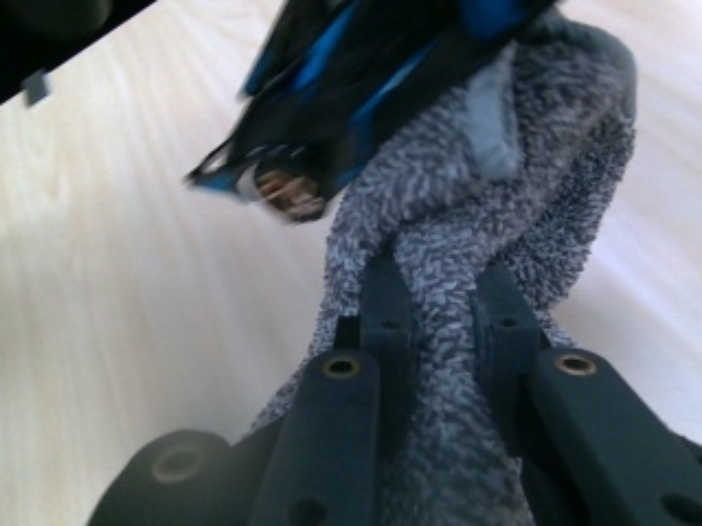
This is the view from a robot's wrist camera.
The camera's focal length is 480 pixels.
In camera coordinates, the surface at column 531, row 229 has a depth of 10.3cm.
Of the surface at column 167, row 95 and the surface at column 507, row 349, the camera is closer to the surface at column 507, row 349.
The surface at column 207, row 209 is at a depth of 27.9cm.
